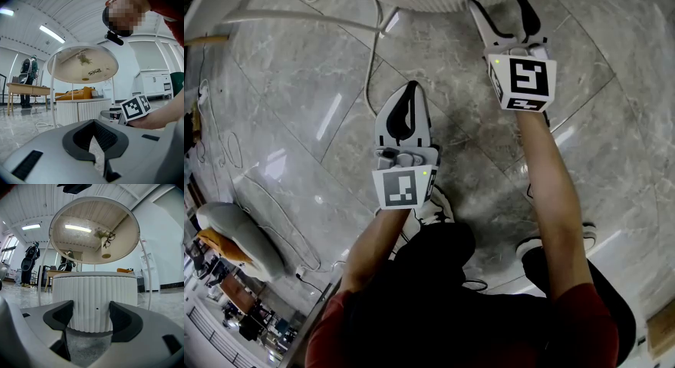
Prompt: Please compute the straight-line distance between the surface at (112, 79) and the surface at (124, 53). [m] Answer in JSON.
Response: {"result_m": 2.00}

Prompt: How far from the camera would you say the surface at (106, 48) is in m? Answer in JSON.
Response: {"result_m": 1.97}

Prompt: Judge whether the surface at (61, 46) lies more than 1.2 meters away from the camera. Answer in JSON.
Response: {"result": true}

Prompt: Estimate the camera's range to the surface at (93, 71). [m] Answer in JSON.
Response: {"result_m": 0.48}

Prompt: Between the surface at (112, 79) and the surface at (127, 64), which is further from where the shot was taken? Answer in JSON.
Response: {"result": "surface at (127, 64)"}

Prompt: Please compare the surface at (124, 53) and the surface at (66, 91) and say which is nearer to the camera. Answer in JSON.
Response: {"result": "surface at (124, 53)"}

